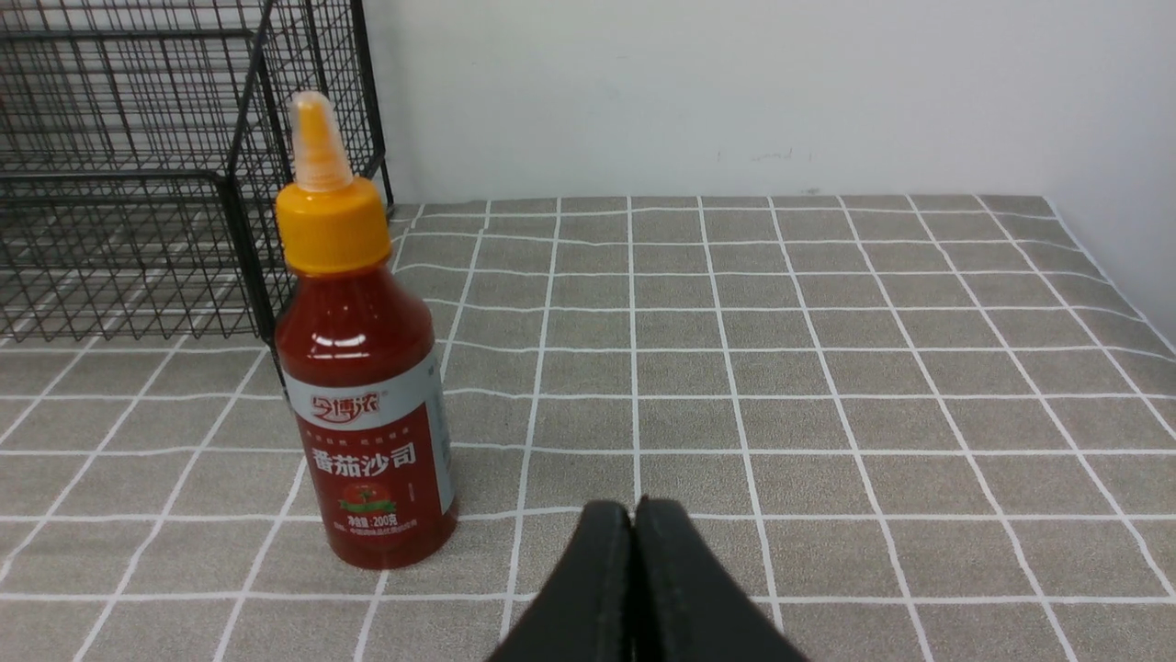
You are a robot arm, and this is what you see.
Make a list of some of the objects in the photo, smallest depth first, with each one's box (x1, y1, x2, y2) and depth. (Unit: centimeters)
red ketchup bottle: [276, 92, 457, 569], 27.3 cm
black wire basket: [0, 0, 392, 346], 57.6 cm

